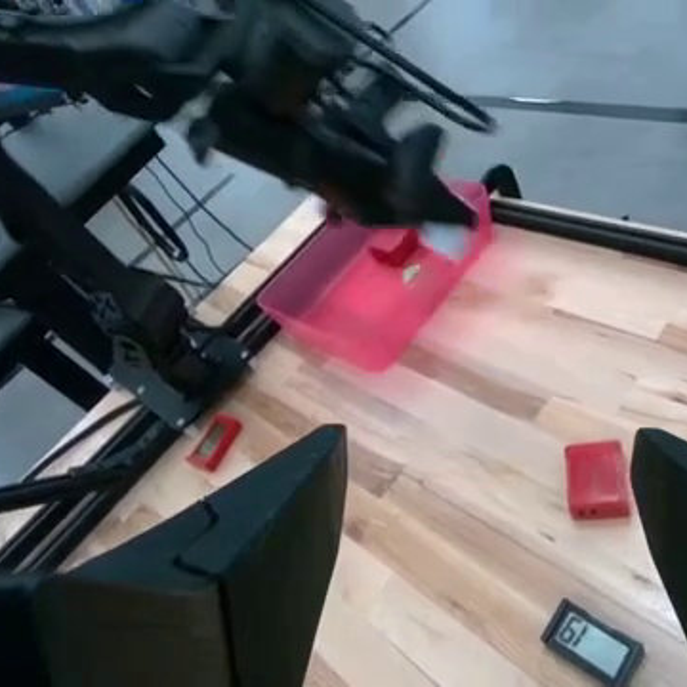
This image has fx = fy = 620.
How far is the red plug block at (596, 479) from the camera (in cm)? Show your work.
True size ≈ 6.0 cm
Endpoints: (594, 442), (600, 518)
Apparent size = √((600 − 594)² + (518 − 442)²) = 76 px
Depth = focal length × true size / apparent size = 620 × 6.0 / 76 = 48.9 cm
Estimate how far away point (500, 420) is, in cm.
58.6
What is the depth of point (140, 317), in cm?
63.6
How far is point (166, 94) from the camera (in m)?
0.399
